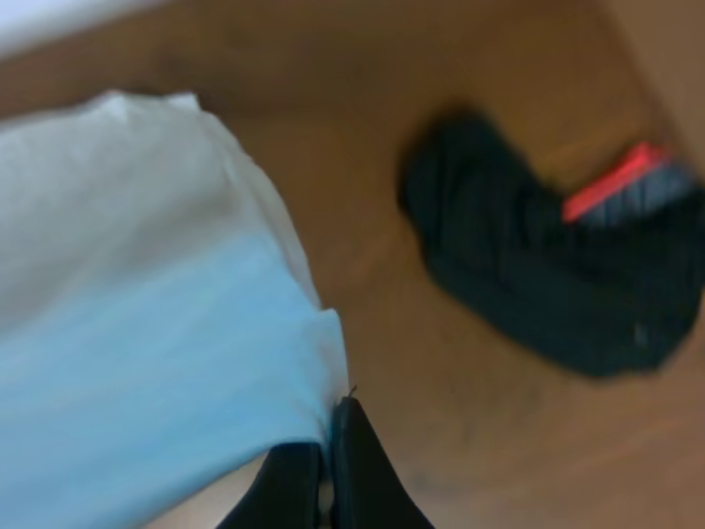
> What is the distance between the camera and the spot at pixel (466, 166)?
Approximately 438 mm.
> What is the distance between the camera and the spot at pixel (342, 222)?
Approximately 456 mm.
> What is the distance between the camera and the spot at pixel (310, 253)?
Approximately 448 mm.
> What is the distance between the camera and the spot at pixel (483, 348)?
Approximately 451 mm.
